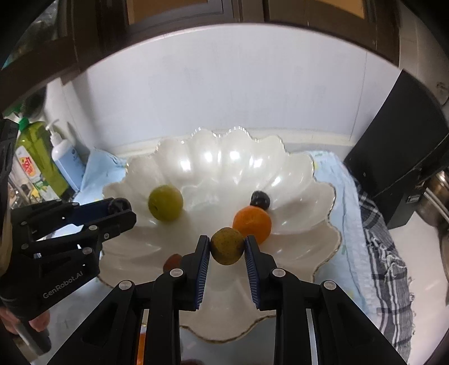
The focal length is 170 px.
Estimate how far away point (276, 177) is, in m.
0.238
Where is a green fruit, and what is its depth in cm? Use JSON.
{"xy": [165, 202], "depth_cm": 20.5}
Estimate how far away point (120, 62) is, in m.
0.182
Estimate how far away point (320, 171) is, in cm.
24.7
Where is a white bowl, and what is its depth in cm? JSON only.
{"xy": [217, 171], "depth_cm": 27.9}
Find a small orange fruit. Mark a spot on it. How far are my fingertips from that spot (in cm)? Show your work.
Where the fingertips would meet: pixel (228, 240), depth ≈ 12.9 cm
Small orange fruit: pixel (251, 219), depth ≈ 18.3 cm
Forward = object depth - fingertip depth = 18.3 - 12.9 = 5.4 cm
Right of the fingertips ≈ 2.5 cm
Down from the fingertips ≈ -0.8 cm
Total distance = √(forward² + right² + down²) = √(5.4² + 2.5² + (-0.8)²) = 6.0 cm
